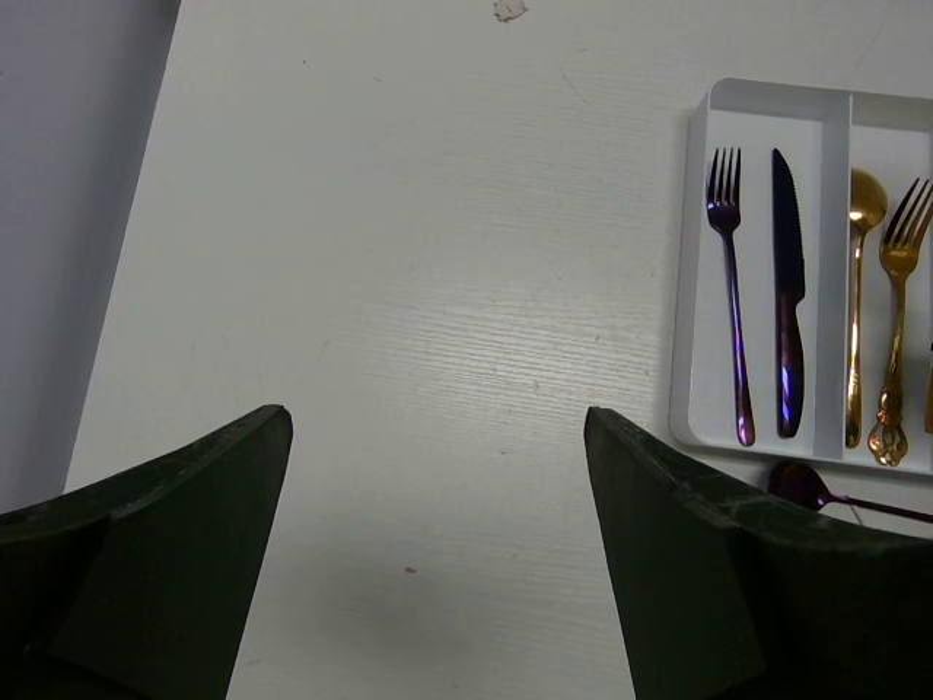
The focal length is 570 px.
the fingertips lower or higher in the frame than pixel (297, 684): higher
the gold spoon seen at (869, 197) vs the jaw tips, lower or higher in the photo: higher
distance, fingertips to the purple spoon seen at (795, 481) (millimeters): 335
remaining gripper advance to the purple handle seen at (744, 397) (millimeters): 150
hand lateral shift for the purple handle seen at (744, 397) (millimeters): 207 to the right
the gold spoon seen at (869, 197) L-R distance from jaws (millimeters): 304 to the right
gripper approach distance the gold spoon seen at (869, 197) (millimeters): 270
